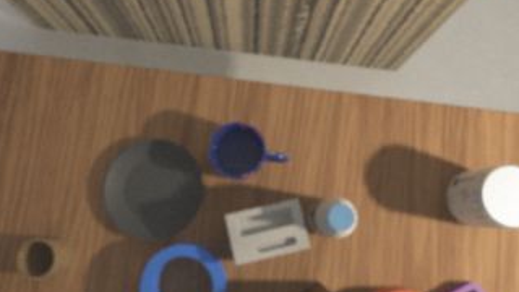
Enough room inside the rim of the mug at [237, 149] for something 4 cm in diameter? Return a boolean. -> True
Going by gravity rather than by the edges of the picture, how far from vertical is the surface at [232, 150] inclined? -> 90°
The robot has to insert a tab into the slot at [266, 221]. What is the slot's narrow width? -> 2 cm
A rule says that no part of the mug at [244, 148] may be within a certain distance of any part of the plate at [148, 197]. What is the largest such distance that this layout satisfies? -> 2 cm
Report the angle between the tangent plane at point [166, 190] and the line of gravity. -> 90°
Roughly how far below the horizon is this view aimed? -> 83°
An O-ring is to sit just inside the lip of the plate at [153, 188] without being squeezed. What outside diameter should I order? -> 13 cm
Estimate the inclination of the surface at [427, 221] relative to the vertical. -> 90°
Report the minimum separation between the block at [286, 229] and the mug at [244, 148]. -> 4 cm
